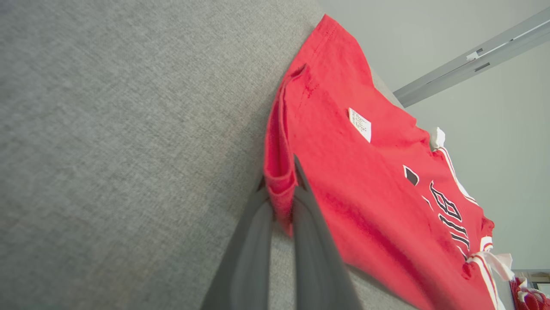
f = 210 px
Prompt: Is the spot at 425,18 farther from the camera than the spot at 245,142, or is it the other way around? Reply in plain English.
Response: As for the spot at 425,18 and the spot at 245,142, the farther away is the spot at 425,18.

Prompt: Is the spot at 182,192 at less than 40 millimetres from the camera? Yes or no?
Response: No

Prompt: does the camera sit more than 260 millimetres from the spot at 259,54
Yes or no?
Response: No

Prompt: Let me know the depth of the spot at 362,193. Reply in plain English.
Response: The camera is separated from the spot at 362,193 by 137 millimetres.

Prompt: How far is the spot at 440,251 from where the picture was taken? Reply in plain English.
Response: The estimated depth of the spot at 440,251 from the camera is 180 millimetres.

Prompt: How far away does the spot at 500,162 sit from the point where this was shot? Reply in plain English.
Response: The spot at 500,162 appears at a camera distance of 664 millimetres.

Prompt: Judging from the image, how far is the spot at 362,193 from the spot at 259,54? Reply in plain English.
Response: The straight-line distance between the spot at 362,193 and the spot at 259,54 is 120 millimetres.

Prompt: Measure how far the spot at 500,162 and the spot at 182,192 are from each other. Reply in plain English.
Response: Measured in 3D, the distance from the spot at 500,162 to the spot at 182,192 is 977 millimetres.

